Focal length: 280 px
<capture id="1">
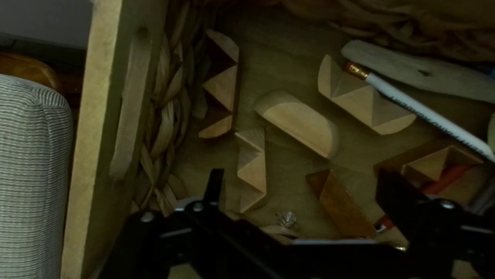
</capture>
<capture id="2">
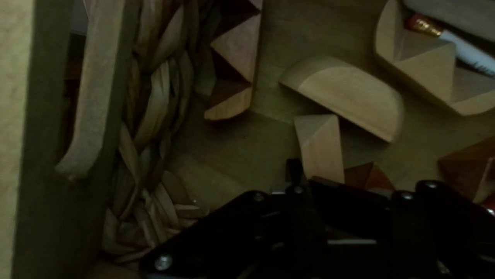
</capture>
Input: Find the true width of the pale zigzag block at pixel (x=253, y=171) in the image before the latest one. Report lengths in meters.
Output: 0.021
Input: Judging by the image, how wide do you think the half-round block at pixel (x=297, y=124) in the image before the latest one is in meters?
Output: 0.024
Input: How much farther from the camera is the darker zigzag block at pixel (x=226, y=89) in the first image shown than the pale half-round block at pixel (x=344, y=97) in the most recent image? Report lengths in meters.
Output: 0.058
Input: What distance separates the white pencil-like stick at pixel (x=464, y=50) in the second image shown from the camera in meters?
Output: 0.139
